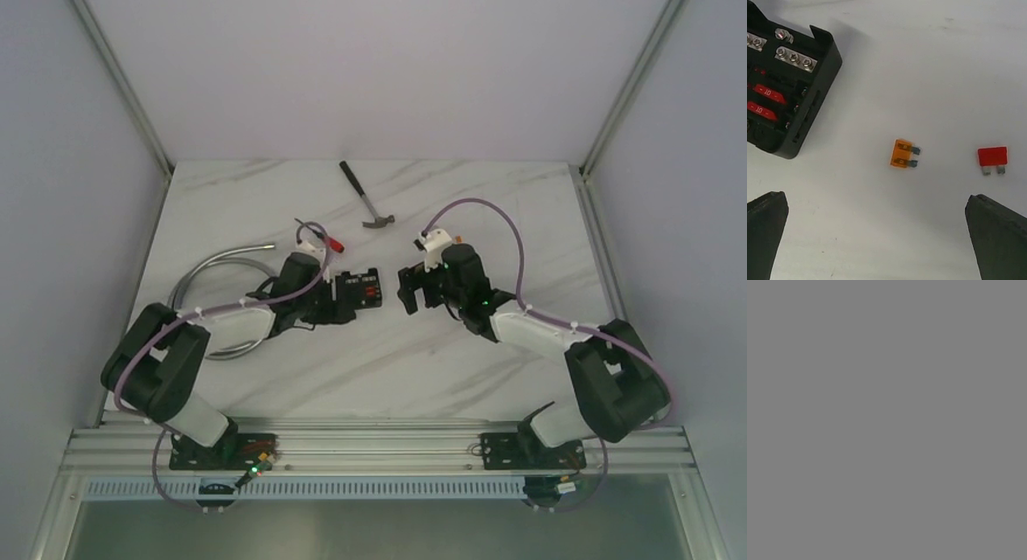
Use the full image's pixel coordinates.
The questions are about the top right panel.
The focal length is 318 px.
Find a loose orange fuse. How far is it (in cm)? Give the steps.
Pixel: (904, 154)
Edges: (902, 168), (908, 141)
Size in pixels = √((908 - 902)² + (168 - 141)²) = 28 px
Actual size ≈ 1.9 cm
Depth = focal length × actual size / size in pixels = 318 × 1.9 / 28 = 21.6 cm
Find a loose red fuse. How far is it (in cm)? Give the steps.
Pixel: (992, 157)
Edges: (978, 162), (1007, 159)
Size in pixels = √((1007 - 978)² + (162 - 159)²) = 29 px
Actual size ≈ 1.9 cm
Depth = focal length × actual size / size in pixels = 318 × 1.9 / 29 = 20.8 cm
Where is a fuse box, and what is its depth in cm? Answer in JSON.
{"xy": [755, 75], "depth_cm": 21.4}
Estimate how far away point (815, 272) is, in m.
0.220
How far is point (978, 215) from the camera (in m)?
0.132
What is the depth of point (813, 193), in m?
0.227
